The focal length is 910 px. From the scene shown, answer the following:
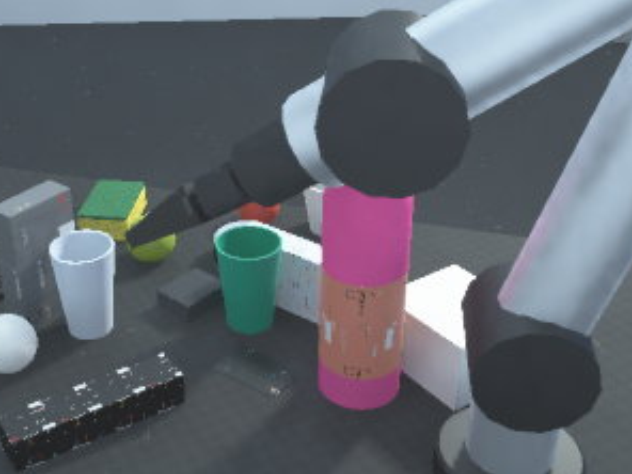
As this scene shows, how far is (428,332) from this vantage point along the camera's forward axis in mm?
983

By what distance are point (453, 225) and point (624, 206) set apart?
6.354 ft

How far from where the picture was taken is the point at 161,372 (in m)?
0.964

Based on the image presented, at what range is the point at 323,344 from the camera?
3.193 feet

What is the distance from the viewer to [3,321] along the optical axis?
986mm

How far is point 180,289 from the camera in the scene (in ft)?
3.695

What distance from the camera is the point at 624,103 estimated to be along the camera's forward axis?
691 mm

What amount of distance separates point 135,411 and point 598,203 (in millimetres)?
503

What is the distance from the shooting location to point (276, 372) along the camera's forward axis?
3.384 feet

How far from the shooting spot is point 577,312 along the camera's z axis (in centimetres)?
76.5

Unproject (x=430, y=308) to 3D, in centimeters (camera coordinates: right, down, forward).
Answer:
(12.1, 7.7, 100.7)

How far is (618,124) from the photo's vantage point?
69.6 cm

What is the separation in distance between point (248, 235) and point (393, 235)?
262 millimetres

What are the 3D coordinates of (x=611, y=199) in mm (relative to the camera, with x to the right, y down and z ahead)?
(219, -28, 713)

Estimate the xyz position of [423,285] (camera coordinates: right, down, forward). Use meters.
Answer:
(0.119, 0.054, 1.047)
